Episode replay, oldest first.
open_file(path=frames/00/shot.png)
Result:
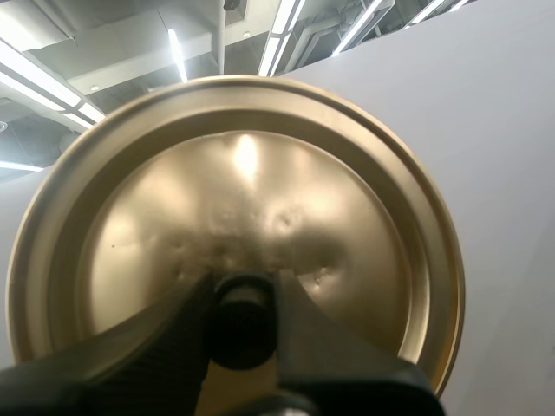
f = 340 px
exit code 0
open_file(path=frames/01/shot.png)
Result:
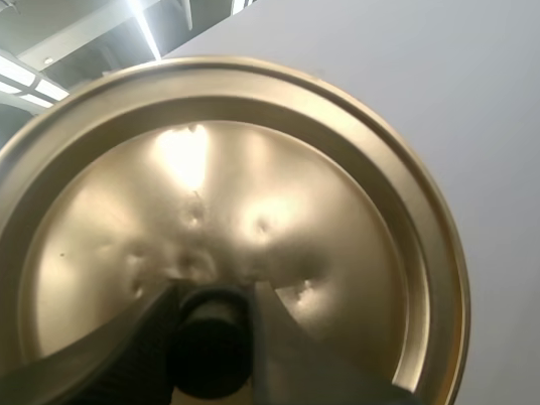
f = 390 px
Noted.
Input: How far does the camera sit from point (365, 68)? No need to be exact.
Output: 446 mm.
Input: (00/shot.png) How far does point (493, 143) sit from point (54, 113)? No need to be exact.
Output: 3518 mm.
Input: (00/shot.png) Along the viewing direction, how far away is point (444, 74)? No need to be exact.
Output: 483 mm.
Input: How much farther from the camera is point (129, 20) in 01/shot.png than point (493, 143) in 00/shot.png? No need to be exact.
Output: 2572 mm.
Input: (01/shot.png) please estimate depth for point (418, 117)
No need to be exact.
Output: 455 mm.
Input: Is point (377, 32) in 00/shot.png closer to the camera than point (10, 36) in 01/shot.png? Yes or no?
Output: No.
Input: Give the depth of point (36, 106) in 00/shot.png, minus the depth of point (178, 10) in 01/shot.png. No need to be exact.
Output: -531 mm.
